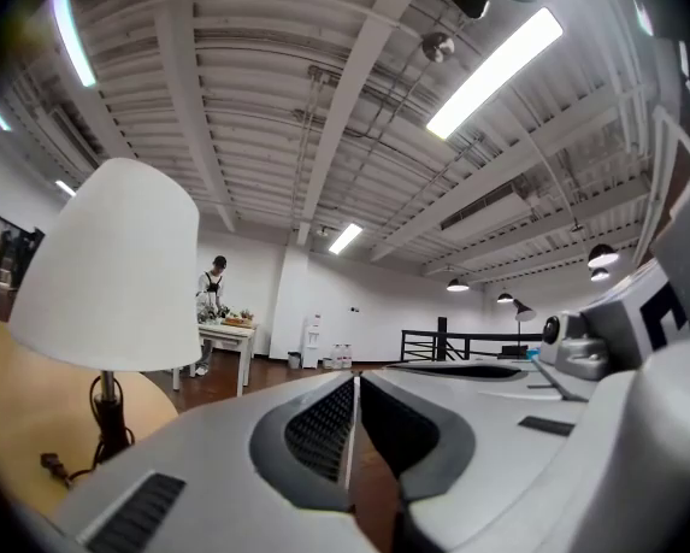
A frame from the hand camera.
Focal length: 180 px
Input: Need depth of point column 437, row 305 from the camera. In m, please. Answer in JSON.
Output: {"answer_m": 4.987}
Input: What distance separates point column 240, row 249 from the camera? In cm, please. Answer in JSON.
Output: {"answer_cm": 358.1}
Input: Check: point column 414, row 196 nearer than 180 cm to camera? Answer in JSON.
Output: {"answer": false}
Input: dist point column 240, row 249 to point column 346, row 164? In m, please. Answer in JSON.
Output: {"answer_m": 2.812}
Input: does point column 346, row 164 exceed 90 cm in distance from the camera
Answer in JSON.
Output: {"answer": true}
